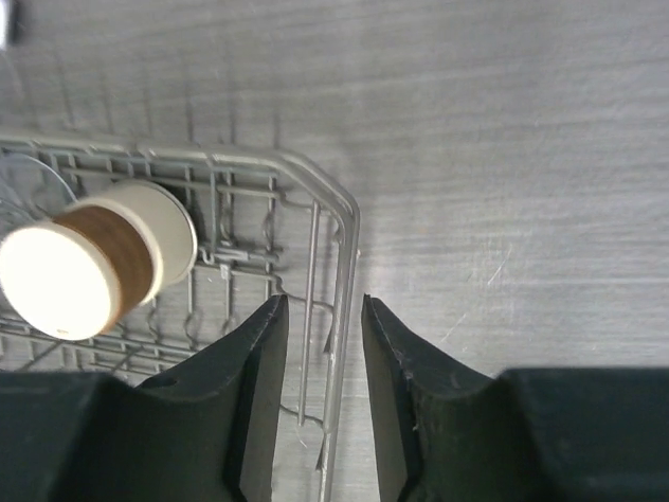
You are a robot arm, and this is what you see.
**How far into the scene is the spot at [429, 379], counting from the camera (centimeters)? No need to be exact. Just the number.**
7

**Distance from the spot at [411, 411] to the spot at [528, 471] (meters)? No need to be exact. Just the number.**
0.03

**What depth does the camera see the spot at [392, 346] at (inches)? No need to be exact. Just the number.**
4

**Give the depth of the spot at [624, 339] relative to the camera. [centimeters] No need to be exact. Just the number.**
27

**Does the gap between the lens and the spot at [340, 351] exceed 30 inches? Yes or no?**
No.

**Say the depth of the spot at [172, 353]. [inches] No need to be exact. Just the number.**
13

